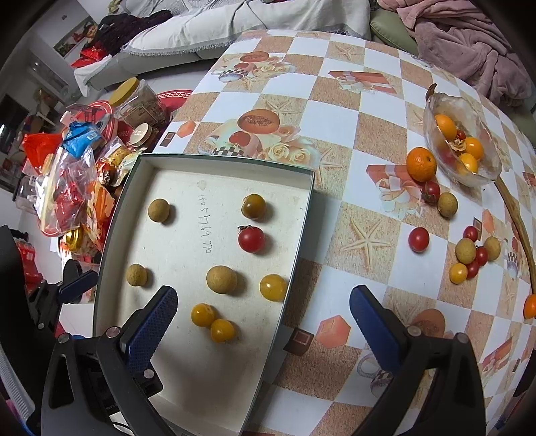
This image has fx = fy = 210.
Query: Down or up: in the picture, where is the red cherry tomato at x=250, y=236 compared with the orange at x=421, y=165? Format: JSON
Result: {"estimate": "down"}
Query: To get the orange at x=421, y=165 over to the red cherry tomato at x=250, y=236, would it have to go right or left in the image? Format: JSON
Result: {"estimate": "left"}
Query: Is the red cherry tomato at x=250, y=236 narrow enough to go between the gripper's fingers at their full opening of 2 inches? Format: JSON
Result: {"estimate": true}
